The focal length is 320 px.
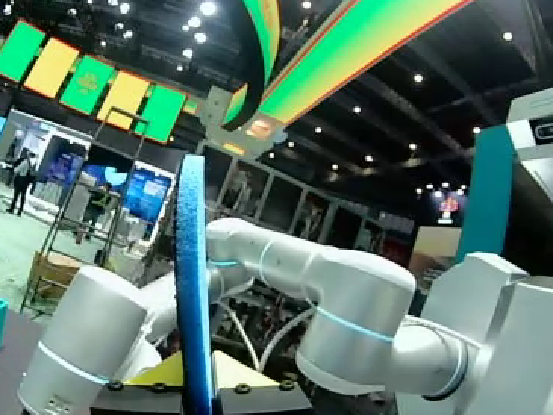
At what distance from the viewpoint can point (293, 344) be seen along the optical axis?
117.50 inches

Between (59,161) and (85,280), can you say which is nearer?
(85,280)

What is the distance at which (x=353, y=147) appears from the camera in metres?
7.731

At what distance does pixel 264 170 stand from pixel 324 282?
6.865 feet

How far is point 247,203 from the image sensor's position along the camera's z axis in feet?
7.915

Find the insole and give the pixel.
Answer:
(191, 268)

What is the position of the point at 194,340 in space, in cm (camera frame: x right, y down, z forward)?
(-2.2, 3.6, 8.0)

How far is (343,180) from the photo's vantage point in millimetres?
7727

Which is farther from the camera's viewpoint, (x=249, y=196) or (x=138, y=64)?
(x=138, y=64)

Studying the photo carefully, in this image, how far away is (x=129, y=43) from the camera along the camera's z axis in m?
6.208

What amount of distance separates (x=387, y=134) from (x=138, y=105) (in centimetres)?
573.6

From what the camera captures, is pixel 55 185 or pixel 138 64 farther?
pixel 138 64

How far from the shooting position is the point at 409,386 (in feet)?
1.332

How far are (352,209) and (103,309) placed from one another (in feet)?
8.532

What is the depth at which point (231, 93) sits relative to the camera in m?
7.470

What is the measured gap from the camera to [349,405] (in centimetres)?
281.2

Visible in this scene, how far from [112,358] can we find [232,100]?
766.8 centimetres

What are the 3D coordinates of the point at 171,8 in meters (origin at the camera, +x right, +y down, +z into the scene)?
(-1.753, -3.823, 4.986)
